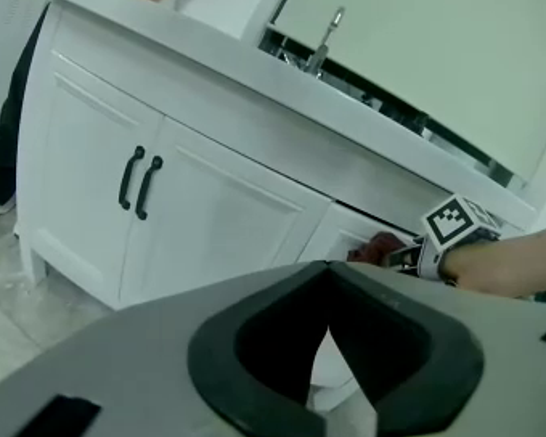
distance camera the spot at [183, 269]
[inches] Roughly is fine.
Depth: 18 in.
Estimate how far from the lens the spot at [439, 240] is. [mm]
276 mm.
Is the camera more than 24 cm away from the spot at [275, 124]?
Yes.
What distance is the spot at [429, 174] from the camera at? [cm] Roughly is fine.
I'd estimate 29 cm.
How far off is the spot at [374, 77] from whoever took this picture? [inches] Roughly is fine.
Its depth is about 29 in.
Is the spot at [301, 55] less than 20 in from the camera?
No.
